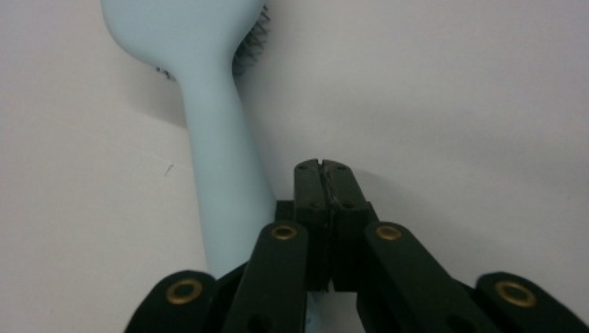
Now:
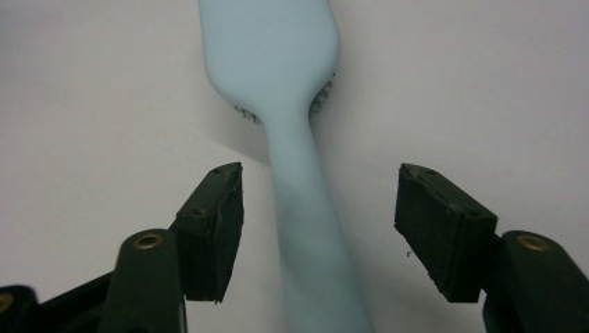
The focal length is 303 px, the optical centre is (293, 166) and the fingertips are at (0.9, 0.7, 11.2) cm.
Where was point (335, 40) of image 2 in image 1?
out of view
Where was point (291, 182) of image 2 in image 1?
[208, 140]
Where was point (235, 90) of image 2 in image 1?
[141, 44]
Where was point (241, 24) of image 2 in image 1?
out of view
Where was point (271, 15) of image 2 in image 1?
out of view
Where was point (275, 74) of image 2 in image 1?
[187, 20]
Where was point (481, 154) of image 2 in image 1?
[436, 98]
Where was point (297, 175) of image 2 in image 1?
[216, 133]
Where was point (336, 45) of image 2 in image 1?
out of view
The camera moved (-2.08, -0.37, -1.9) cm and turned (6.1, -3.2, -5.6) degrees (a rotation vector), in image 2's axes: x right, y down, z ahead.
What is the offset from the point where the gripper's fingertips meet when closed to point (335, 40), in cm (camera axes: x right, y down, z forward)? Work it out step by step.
In image 1: out of view, so can't triangulate
Depth ≈ 14.8 cm
Right of the camera = (x − centre x) × depth ÷ focal length = (335 − 293) × 14.8 ÷ 303 = 2.1 cm
Down from the camera = (y − centre y) × depth ÷ focal length = (40 − 166) × 14.8 ÷ 303 = -6.2 cm
From the fingertips = (right, down, depth) − fingertips = (2.1, -6.2, 14.8) − (0.9, 0.7, 11.2) = (1.2, -6.9, 3.6) cm
Between the fingers? no
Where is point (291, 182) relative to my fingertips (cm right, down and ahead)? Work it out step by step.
In image 1: (208, 140)
Lens distortion: small
Corrected for the turn = (208, 140) rotated by (-6.1, 3.2, 5.6) degrees = (228, 165)
Shift in x = 228 − 291 = -63 px
Pixels from centre = 228 − 293 = -65 px
Depth = (focal length × move right − pixels from centre × move ahead) ÷ shift = (303 × (-2.08) − (-65) × (-1.9)) ÷ (-63) = (-630.24 − 123.5) ÷ (-63) = -753.74 ÷ (-63) = 12.0 cm
Right of the camera = (x − centre x) × depth ÷ focal length = (291 − 293) × 12.0 ÷ 303 = -0.1 cm
Down from the camera = (y − centre y) × depth ÷ focal length = (182 − 166) × 12.0 ÷ 303 = 0.6 cm
From the fingertips = (right, down, depth) − fingertips = (-0.1, 0.6, 12.0) − (0.9, 0.7, 11.2) = (-1.0, -0.1, 0.8) cm
Between the fingers? maybe
